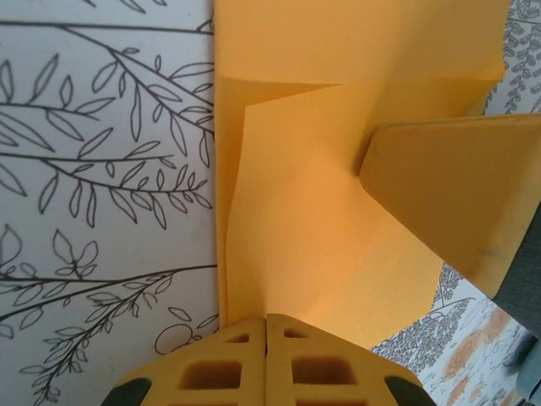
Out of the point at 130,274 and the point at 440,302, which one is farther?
the point at 440,302

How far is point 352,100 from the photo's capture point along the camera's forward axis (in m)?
0.09

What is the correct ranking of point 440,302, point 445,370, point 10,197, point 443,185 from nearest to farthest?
point 10,197 → point 443,185 → point 440,302 → point 445,370

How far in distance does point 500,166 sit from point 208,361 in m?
0.07

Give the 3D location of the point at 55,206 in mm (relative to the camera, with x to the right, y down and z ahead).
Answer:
(-34, 1, 59)

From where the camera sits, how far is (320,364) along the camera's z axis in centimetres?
7.3

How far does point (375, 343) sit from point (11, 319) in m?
0.12

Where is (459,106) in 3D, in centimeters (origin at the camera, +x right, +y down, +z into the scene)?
(5.6, -2.9, 11.3)

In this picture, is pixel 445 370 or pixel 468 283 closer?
pixel 468 283

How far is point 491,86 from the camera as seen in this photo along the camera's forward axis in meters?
0.12

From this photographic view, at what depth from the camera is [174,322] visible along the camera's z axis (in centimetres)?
8.2

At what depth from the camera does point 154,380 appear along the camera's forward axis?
2.48 inches

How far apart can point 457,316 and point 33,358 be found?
0.18 metres

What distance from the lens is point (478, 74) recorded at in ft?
0.36

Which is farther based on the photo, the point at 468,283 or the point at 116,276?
the point at 468,283

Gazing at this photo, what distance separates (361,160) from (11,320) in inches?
3.20

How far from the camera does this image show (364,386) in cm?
6.1

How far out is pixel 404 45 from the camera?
0.09 m

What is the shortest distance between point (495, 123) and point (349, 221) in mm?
43

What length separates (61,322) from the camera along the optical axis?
6.7 centimetres

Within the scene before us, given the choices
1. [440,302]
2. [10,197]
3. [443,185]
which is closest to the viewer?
[10,197]

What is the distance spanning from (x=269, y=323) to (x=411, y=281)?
0.243 feet

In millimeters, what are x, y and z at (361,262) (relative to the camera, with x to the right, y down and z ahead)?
(27, 18, 115)
